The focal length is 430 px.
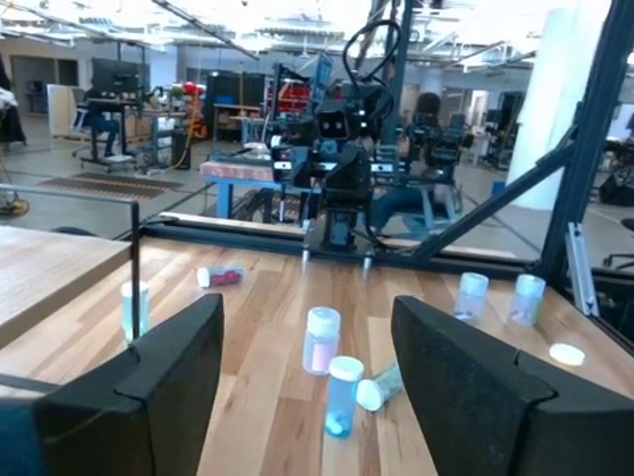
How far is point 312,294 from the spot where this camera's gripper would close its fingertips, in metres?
0.511

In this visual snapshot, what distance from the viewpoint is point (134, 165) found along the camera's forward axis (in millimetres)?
4674

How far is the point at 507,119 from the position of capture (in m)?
4.419

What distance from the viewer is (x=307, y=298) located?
23.82 inches

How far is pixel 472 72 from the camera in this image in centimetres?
438.7

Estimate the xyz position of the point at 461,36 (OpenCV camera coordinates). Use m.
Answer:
(1.374, -1.930, 4.234)

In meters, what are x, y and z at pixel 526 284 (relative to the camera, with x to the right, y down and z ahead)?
(0.275, 0.062, 0.591)

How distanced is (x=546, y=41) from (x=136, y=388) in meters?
4.799

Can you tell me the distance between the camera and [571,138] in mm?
689

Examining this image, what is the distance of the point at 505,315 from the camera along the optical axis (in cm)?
62.1

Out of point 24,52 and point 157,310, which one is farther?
point 24,52

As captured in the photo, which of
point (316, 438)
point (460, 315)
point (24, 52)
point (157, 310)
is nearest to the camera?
point (316, 438)

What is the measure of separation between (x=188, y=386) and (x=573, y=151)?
76.1 centimetres

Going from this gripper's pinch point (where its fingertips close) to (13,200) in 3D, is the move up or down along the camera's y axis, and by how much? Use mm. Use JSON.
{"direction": "up", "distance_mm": 369}

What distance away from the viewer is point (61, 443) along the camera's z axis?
3.5 centimetres

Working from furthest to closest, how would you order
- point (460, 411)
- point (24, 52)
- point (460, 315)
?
point (24, 52), point (460, 315), point (460, 411)

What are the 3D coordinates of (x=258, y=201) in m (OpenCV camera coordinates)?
(-0.361, -0.220, 2.583)

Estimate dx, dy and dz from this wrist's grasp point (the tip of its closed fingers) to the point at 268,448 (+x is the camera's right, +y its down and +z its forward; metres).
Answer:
(-0.038, 0.147, 0.224)

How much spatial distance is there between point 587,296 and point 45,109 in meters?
5.336

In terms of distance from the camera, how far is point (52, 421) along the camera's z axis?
33 mm

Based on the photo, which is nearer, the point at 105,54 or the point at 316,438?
the point at 316,438

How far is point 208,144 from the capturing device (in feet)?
15.095

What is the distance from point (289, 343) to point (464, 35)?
4502 mm

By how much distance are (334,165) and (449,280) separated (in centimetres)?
27.4

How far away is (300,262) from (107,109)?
442.8 cm

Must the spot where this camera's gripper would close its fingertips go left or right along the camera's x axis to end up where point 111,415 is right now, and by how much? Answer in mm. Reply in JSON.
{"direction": "left", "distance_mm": 22}

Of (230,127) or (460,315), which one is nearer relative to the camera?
(460,315)
